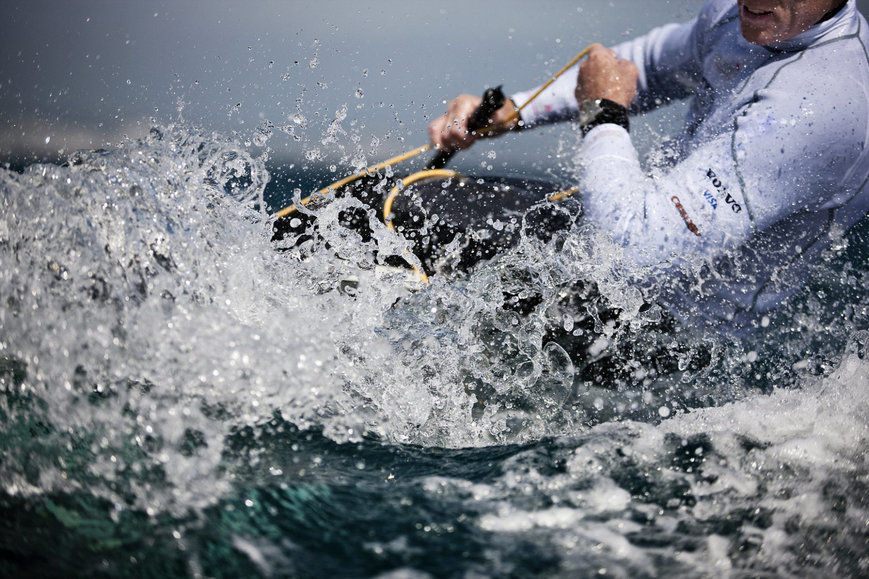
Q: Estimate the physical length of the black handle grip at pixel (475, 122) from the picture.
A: Roughly 12.9 cm.
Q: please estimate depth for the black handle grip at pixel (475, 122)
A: It's roughly 91.4 cm from the lens.
